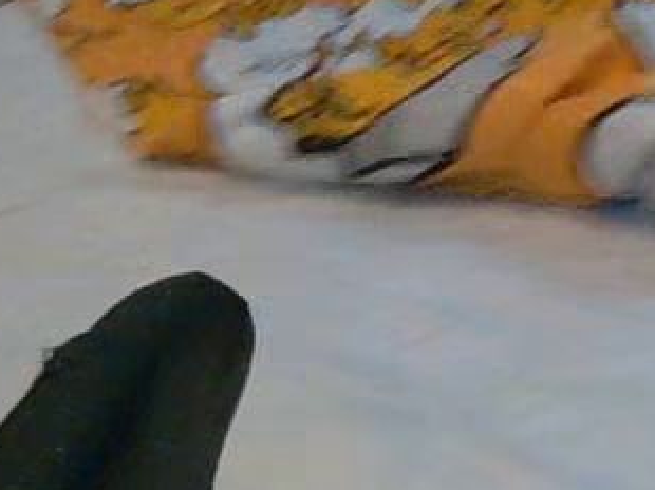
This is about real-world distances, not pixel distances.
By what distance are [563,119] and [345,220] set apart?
150 millimetres

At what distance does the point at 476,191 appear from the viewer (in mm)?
514

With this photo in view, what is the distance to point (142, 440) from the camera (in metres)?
0.075

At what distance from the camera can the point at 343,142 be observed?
520mm

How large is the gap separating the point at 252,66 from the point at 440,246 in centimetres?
32.7

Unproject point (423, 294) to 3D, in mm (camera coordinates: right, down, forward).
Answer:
(52, 27, 455)

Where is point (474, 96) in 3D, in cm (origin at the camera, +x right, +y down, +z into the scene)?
(8.4, -8.4, 48.7)

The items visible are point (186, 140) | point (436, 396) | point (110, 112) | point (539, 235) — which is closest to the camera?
point (436, 396)

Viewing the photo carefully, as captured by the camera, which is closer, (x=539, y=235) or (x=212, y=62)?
(x=539, y=235)

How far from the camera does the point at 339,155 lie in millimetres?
520

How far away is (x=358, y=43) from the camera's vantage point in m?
0.742

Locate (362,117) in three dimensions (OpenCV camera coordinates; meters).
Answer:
(0.022, -0.076, 0.524)

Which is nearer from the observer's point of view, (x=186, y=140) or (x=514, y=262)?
(x=514, y=262)

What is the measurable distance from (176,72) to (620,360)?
505 mm

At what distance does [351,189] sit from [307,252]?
0.206 ft

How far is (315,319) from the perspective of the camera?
458 millimetres

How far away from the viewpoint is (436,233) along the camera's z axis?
1.624 ft

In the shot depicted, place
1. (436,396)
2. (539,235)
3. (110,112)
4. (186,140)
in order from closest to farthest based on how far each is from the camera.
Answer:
(436,396) → (539,235) → (186,140) → (110,112)

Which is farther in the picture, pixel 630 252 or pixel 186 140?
pixel 186 140

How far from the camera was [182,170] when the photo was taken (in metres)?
0.624

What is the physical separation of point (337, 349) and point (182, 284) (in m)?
0.340

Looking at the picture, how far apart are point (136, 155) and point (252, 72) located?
0.133 meters

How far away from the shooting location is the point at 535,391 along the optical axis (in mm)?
382
